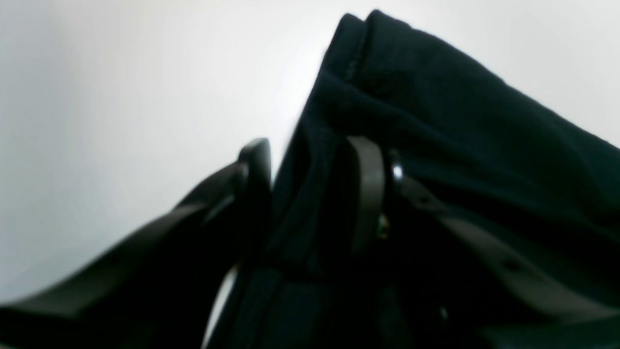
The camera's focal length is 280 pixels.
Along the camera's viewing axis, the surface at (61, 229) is 113 mm out.
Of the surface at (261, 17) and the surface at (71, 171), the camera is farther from the surface at (261, 17).
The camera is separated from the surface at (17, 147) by 116 mm.
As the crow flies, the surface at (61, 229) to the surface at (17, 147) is 40 mm.
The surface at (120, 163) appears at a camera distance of 119 mm.
